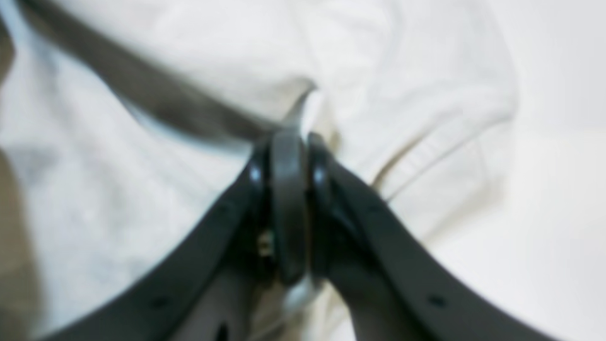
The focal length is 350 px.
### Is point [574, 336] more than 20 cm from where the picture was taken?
No.

